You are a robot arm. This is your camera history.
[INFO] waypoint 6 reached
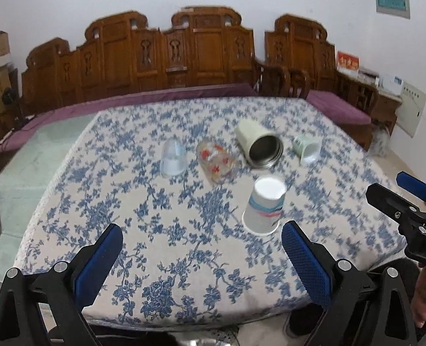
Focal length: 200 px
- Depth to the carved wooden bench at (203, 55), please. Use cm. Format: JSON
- {"estimate_cm": 128.9}
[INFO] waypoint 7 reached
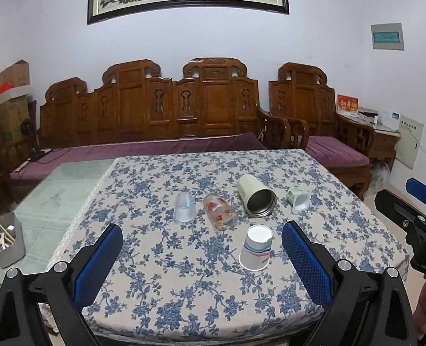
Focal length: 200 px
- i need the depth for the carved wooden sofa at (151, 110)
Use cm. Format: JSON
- {"estimate_cm": 150.6}
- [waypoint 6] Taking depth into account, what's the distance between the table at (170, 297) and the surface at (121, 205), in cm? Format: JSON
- {"estimate_cm": 21.6}
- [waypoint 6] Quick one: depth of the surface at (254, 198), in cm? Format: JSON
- {"estimate_cm": 30.1}
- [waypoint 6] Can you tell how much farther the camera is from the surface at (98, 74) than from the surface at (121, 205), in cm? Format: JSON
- {"estimate_cm": 85.1}
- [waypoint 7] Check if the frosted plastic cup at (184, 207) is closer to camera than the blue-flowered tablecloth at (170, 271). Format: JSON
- {"estimate": false}
